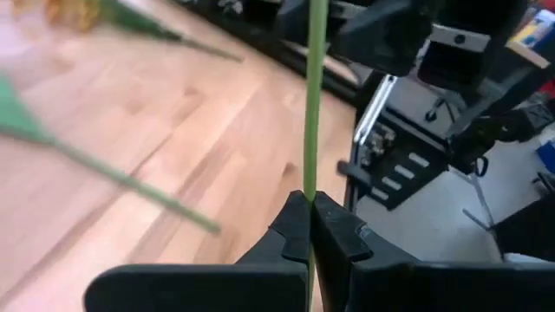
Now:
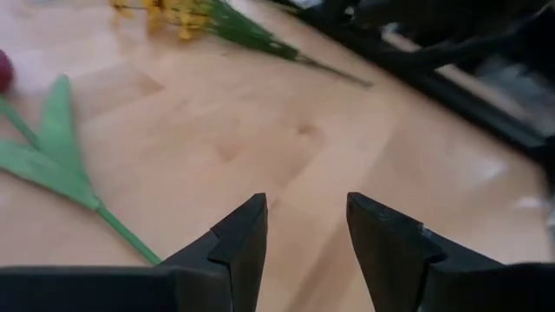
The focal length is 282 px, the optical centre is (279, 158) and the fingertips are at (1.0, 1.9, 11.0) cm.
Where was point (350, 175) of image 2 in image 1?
[223, 119]
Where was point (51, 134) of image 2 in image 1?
out of view
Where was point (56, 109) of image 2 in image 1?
out of view
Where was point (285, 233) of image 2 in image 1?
[177, 152]
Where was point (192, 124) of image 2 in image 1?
[103, 91]
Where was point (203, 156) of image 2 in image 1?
[115, 112]
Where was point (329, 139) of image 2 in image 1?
[207, 97]
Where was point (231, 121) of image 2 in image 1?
[133, 89]
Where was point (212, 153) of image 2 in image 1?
[121, 110]
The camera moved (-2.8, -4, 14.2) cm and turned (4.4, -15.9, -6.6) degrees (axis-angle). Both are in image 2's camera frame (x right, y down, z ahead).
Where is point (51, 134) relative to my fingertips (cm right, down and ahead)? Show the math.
Match in image 1: out of view, so can't triangulate
Estimated depth ≈ 17.4 cm
Right of the camera ≈ -14.3 cm
Down from the camera ≈ -1.5 cm
Offset = (right, down, depth) - fingertips = (-14.3, -1.5, 17.4) - (1.0, 1.9, 11.0) = (-15.3, -3.4, 6.4) cm
Between the fingers? no
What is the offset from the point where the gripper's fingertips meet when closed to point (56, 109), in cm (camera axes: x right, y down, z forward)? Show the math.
Match in image 1: out of view, so can't triangulate
Estimated depth ≈ 18.6 cm
Right of the camera ≈ -14.9 cm
Down from the camera ≈ -3.3 cm
Offset = (right, down, depth) - fingertips = (-14.9, -3.3, 18.6) - (1.0, 1.9, 11.0) = (-15.9, -5.2, 7.6) cm
Between the fingers? no
